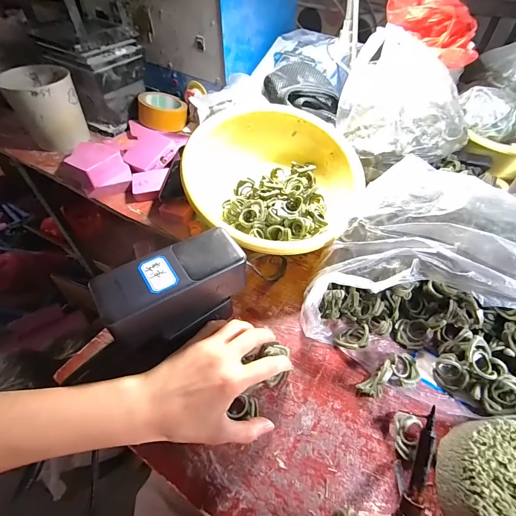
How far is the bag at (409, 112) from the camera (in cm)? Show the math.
Edge pixels: (370, 36), (443, 159)
Physical size ≈ 21.4 cm
Size in the image = √((443 − 370)² + (159 − 36)²) = 143 px
Focal length ≈ 300 px
Distance = focal length × physical size ÷ size in the image = 300 × 21.4 ÷ 143 = 44.9 cm
